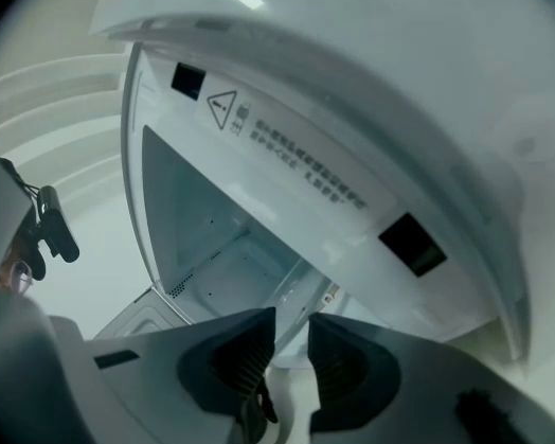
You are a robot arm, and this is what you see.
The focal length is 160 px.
Prompt: For this image, determine the depth of the surface at (x=219, y=289). Report lengths in centimeters.
Response: 30.8 centimeters

Prompt: Please report the distance between the lens and the surface at (x=172, y=309). Report lengths in centimeters.
Response: 24.1 centimeters

Prompt: Depth estimate for the surface at (x=206, y=295), please. Report lengths in centimeters.
Response: 28.9 centimeters

Prompt: Range to the surface at (x=261, y=247) in centimeters?
Response: 43.6 centimeters

Prompt: Need depth of the surface at (x=261, y=313) from the camera. Report lengths in centimeters.
Response: 9.2 centimeters

Prompt: What's the camera depth reading for the surface at (x=174, y=317) in centimeters?
Response: 23.6 centimeters

Prompt: What's the distance to the surface at (x=225, y=260) from the camera position in centimeters?
Response: 35.1 centimeters

